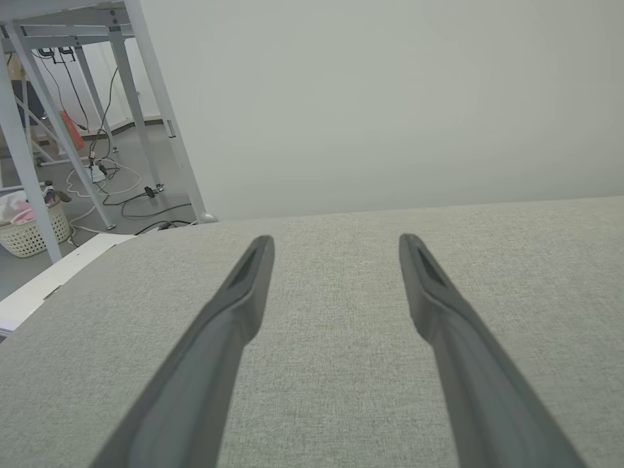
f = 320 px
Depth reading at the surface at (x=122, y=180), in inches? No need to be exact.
69 inches
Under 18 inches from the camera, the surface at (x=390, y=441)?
Yes
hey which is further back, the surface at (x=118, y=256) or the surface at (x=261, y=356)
The surface at (x=118, y=256)
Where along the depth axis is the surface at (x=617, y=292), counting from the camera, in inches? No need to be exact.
10 inches
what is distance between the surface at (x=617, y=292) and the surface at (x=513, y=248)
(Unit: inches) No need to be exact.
3 inches
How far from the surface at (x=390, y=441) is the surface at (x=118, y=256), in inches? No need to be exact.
15 inches
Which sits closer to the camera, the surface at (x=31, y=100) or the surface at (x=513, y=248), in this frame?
The surface at (x=513, y=248)
